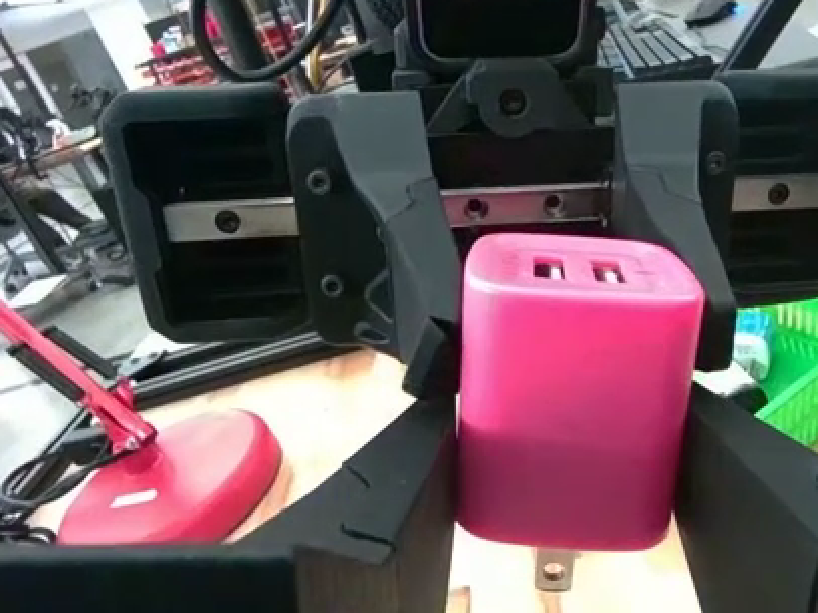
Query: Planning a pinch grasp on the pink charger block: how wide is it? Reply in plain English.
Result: Somewhere near 3.1 centimetres.
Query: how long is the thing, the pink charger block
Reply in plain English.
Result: Estimated 4.5 centimetres.
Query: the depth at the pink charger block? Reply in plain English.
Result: 8.6 centimetres from the camera.
